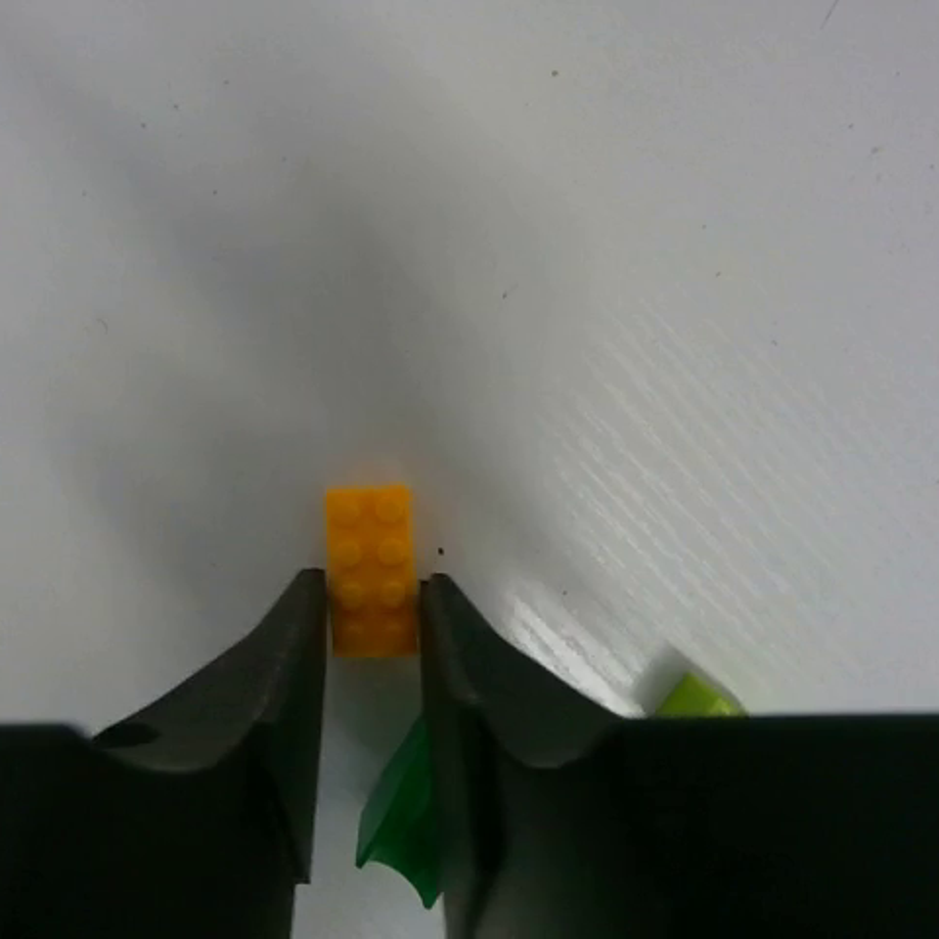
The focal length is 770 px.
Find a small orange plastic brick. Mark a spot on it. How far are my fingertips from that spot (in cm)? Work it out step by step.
Where the fingertips would meet: pixel (373, 590), depth ≈ 14.9 cm
Small orange plastic brick: pixel (370, 576), depth ≈ 14.3 cm
Forward = object depth - fingertip depth = 14.3 - 14.9 = -0.6 cm
Right of the fingertips ≈ 0.0 cm
Down from the fingertips ≈ -0.4 cm
Distance = sqrt(forward^2 + right^2 + down^2) = sqrt((-0.6)^2 + 0.0^2 + (-0.4)^2) = 0.7 cm
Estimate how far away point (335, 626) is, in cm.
14.4
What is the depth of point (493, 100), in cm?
14.6
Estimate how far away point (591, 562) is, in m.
0.151
